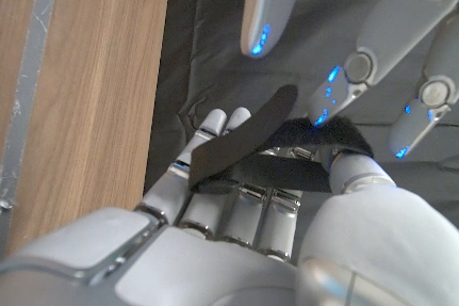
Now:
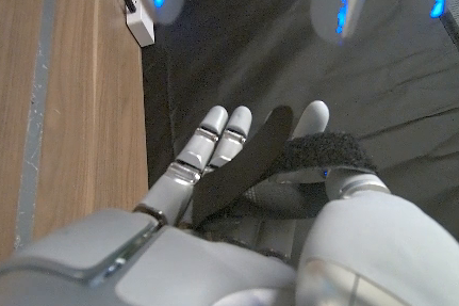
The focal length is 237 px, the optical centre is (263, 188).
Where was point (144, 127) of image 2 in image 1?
[161, 29]
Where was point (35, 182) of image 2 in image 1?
[40, 48]
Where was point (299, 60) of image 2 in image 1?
[349, 15]
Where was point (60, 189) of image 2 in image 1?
[66, 66]
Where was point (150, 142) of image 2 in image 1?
[165, 49]
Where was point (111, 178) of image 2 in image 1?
[119, 74]
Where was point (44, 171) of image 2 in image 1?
[51, 37]
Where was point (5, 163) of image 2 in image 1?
[9, 10]
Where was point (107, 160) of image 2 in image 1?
[118, 52]
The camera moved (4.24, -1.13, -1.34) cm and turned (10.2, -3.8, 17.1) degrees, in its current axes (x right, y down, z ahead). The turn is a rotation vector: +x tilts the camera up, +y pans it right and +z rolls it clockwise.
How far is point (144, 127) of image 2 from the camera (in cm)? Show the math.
In image 1: (161, 29)
Lens distortion: small, but non-square pixels can throw off triangulation
Depth by eye ≈ 62.8 cm
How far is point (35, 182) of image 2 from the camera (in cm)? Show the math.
In image 1: (40, 48)
Lens distortion: small, but non-square pixels can throw off triangulation
Depth by eye ≈ 30.1 cm
